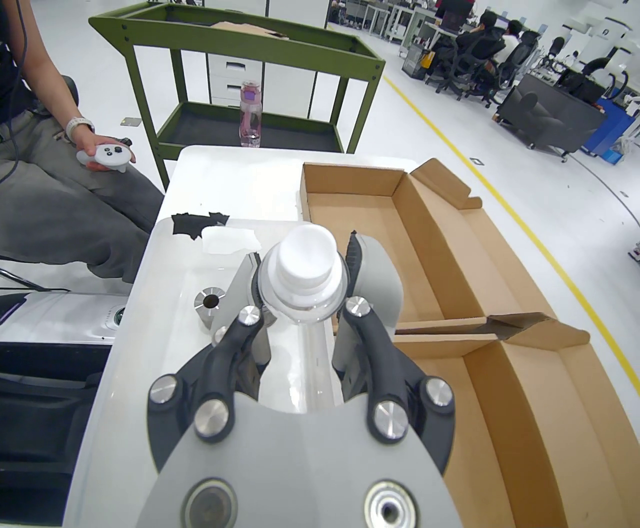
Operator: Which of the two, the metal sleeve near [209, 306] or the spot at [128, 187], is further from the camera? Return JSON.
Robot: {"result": "spot at [128, 187]"}
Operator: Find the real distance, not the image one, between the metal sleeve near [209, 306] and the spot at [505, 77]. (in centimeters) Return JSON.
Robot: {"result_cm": 479.9}
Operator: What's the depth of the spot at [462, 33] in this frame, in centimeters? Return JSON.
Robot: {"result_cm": 308.0}
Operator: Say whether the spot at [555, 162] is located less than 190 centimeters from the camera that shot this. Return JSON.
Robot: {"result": false}
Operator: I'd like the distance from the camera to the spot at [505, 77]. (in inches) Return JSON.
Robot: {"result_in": 122.3}
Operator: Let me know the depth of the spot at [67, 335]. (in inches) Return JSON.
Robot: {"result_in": 18.8}
